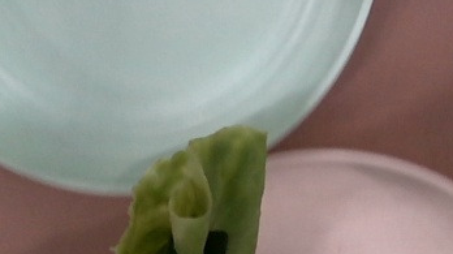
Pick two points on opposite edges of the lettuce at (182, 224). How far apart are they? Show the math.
Physical size: about 4.0 cm
Edges: (130, 207), (254, 248)
Size in pixels = sqrt((254 - 130)^2 + (248 - 207)^2) = 131 px
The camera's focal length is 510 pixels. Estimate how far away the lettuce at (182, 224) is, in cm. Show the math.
Depth = focal length * physical size / size in pixels = 510 * 4.0 / 131 = 15.6 cm
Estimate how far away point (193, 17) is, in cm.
20.3
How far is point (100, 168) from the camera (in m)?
0.202
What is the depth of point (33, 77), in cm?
20.8
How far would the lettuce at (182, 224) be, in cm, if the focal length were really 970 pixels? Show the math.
Depth = focal length * physical size / size in pixels = 970 * 4.0 / 131 = 29.6 cm
